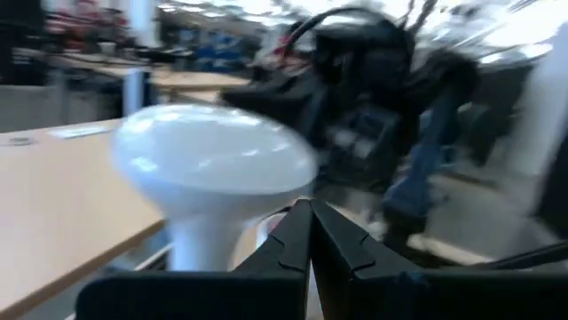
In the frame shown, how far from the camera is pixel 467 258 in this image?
644 millimetres

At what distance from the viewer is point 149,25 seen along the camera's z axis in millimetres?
3701

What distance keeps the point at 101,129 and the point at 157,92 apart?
116.6 centimetres

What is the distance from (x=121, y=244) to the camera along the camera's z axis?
53.7 centimetres

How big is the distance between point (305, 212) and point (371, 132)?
0.14 meters

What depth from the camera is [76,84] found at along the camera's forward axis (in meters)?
2.93

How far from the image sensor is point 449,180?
12.896 ft

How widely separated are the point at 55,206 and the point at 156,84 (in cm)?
175.9

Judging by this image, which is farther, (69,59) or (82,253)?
(69,59)

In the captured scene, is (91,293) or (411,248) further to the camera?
(411,248)

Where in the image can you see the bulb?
[213,164]

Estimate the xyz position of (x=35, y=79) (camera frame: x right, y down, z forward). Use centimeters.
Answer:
(-250.5, -82.8, 285.1)

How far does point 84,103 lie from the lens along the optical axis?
301.7 centimetres

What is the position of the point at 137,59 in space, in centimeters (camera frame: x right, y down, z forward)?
(-178.2, -123.5, 341.9)

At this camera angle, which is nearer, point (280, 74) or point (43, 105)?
point (280, 74)

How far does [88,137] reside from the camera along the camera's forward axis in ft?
3.31

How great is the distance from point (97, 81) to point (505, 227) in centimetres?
443.8

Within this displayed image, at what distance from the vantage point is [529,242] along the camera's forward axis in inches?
103.06
